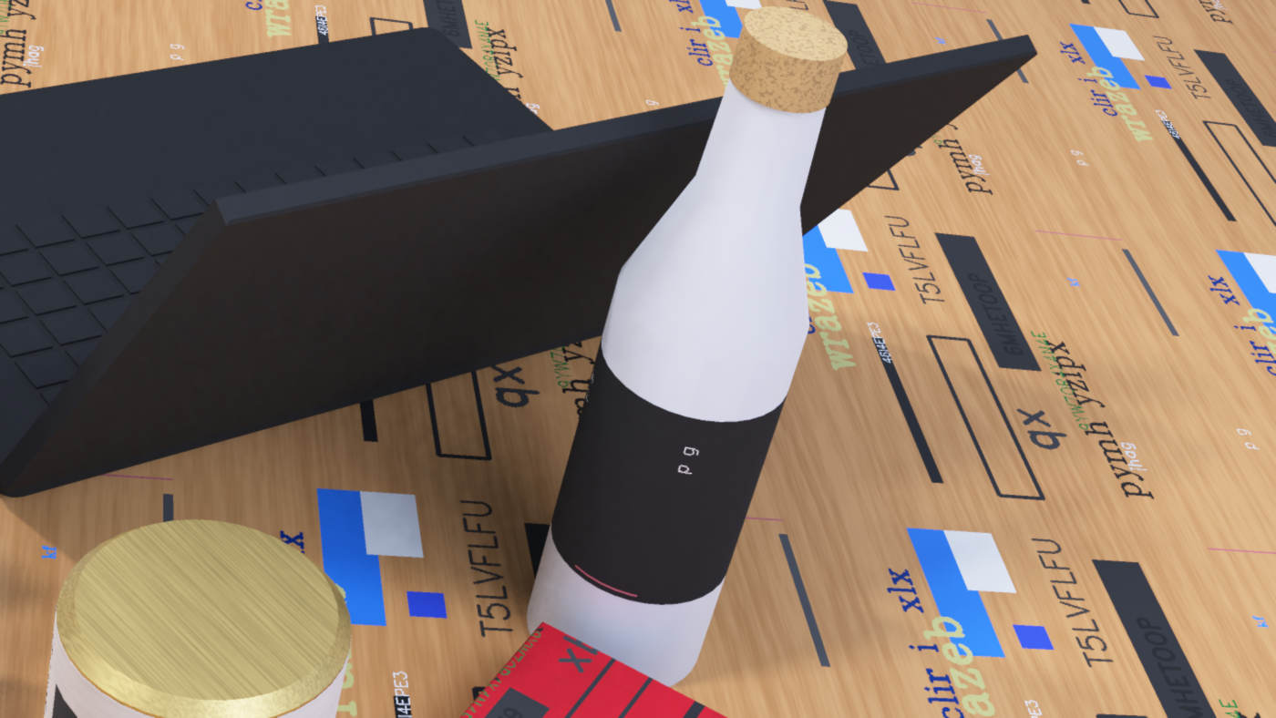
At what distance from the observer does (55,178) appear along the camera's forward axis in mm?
880

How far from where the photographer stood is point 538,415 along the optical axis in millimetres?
849

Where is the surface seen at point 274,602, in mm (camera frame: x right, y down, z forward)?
(-93, 62, 575)

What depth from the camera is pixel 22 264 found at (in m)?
0.828

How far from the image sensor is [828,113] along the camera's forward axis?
73.7cm

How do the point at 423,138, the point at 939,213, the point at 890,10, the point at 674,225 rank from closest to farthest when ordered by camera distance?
the point at 674,225, the point at 423,138, the point at 939,213, the point at 890,10

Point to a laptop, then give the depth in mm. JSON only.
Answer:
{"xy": [345, 244], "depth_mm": 644}

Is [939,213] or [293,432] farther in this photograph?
[939,213]

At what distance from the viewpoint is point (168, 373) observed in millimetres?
689

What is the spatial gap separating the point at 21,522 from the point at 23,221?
0.158m

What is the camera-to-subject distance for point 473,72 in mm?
1025

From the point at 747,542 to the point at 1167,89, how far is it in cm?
51.0

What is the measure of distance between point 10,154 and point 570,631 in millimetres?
322

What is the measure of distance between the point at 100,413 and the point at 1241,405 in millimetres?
506

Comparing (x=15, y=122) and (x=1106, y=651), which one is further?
(x=15, y=122)

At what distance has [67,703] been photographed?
0.557 meters

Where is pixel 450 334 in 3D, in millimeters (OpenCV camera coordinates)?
(-66, -9, 797)

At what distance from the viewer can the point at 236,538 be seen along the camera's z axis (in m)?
0.591
